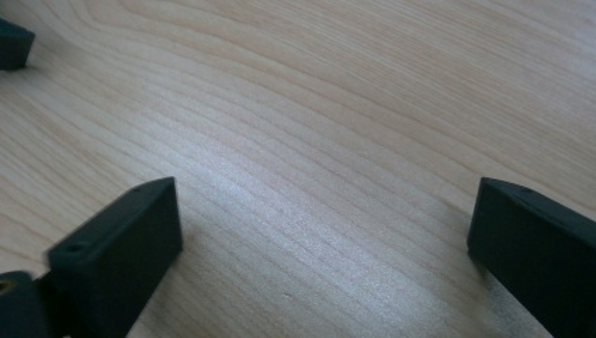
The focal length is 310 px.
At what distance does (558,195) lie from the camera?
0.10 m

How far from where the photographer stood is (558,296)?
0.06 meters

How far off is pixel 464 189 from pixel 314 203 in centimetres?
5.1

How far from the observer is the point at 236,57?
0.13 m

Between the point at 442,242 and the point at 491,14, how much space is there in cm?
11.8

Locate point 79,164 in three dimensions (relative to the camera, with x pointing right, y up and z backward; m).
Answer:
(-0.078, 0.002, -0.109)

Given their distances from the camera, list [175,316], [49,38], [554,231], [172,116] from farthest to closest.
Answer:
1. [49,38]
2. [172,116]
3. [175,316]
4. [554,231]

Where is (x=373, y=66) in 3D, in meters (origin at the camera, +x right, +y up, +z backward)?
(0.032, 0.043, -0.129)

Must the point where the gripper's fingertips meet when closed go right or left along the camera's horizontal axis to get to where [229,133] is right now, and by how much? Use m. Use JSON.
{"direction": "left", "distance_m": 0.034}

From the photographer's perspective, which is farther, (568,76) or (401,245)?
(568,76)

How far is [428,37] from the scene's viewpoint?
0.14m

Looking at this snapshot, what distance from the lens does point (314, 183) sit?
0.10 m

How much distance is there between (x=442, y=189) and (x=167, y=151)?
9.7 centimetres

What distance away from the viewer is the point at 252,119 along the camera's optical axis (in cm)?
11.6

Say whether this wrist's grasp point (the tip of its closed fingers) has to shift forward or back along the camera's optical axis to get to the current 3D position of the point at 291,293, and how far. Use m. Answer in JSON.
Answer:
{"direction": "back", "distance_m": 0.024}

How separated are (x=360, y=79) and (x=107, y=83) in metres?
0.10

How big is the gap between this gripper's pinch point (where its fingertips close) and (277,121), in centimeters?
2.9

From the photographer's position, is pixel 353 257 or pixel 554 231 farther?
pixel 353 257

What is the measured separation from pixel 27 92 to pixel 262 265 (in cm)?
12.1

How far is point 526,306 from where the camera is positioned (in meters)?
0.07

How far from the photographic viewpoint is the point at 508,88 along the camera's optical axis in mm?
124

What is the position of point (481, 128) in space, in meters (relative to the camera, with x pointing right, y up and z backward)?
(0.069, 0.015, -0.115)

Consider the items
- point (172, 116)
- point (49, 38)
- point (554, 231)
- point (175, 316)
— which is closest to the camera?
point (554, 231)

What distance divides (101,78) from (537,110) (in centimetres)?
17.7

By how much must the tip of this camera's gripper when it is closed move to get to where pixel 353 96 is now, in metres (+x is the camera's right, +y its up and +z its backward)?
(0.013, 0.035, -0.009)

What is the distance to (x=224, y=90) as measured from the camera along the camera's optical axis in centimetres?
12.3

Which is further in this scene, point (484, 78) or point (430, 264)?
point (484, 78)
